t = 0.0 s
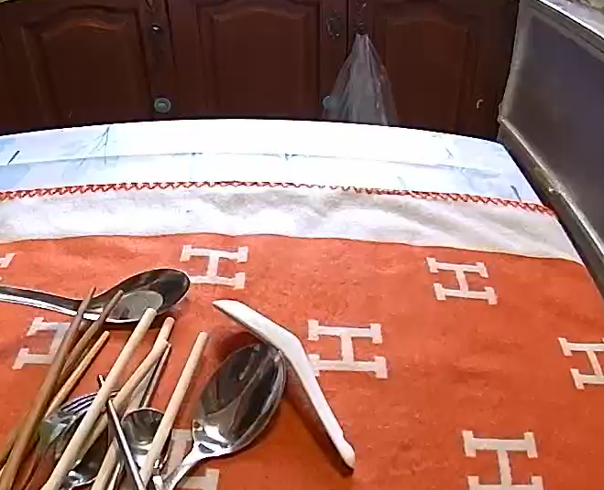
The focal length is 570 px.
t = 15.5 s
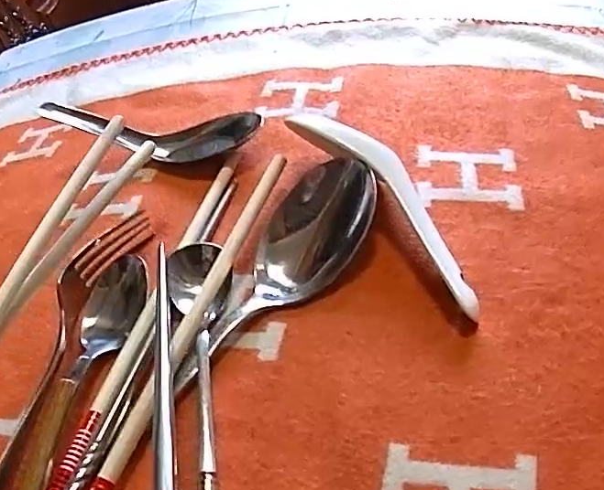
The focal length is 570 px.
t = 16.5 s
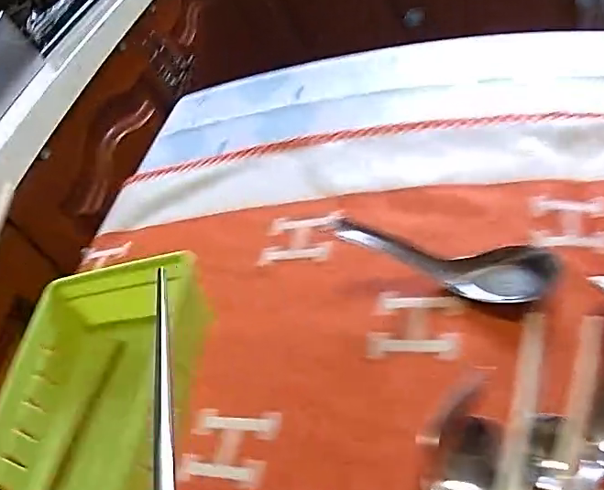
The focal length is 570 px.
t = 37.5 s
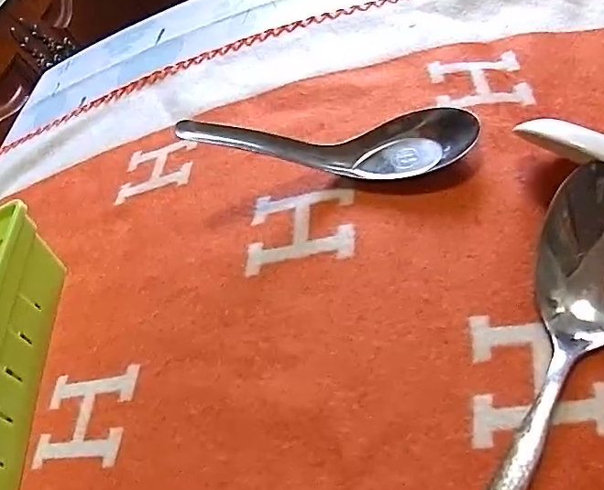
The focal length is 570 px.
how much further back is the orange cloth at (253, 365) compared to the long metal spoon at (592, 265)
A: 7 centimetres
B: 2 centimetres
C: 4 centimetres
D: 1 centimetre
C
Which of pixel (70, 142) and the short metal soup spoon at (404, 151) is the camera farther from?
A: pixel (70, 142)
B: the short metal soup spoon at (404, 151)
A
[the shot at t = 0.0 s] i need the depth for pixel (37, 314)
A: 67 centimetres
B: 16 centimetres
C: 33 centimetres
C
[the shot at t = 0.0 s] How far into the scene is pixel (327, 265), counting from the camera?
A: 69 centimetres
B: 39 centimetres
B
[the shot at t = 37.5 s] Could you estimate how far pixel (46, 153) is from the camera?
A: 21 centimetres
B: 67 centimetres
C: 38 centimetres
C
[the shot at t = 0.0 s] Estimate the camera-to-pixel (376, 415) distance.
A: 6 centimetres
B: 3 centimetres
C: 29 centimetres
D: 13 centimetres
C
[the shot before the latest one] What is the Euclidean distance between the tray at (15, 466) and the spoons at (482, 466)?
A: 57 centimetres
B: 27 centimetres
B
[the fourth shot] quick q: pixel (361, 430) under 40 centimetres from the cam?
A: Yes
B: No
A
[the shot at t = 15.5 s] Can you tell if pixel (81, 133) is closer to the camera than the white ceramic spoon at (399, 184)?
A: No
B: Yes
A
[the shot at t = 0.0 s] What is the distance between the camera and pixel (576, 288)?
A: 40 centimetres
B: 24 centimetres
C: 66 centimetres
A
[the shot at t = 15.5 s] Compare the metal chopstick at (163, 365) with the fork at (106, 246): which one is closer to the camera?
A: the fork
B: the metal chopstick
B
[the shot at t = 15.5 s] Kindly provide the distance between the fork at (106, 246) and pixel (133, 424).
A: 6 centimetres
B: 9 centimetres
B
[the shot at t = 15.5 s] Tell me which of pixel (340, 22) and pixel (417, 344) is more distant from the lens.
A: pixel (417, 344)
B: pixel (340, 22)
B
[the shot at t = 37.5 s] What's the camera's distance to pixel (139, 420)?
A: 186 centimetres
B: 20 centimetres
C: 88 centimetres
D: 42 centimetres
B
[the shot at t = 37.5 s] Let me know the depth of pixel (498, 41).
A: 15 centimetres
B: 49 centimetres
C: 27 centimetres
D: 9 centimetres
C
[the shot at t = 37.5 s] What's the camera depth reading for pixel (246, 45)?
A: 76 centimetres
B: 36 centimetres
B
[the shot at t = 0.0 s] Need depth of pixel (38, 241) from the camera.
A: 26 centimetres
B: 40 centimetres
B
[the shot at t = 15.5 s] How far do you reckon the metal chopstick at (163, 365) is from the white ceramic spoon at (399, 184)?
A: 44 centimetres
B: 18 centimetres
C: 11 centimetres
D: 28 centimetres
C
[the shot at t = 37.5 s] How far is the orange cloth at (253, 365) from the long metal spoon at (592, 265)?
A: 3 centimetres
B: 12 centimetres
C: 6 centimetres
B
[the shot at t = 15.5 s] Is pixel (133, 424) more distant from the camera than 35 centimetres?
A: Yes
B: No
B
